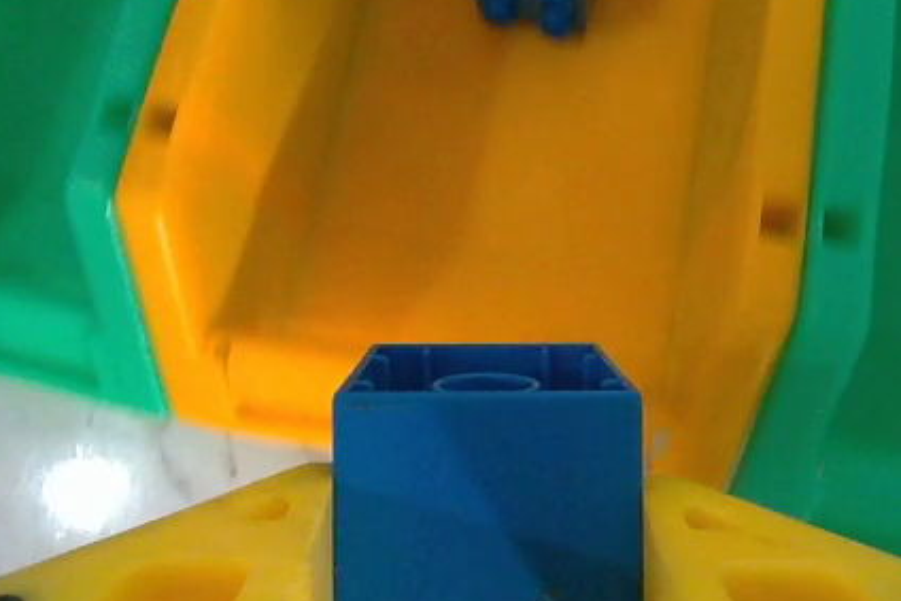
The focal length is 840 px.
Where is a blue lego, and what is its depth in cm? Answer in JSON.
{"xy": [487, 459], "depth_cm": 8.2}
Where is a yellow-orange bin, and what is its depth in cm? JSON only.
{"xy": [364, 166], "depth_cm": 22.9}
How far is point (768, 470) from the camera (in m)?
0.16
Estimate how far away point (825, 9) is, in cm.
15.1
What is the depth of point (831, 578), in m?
0.07
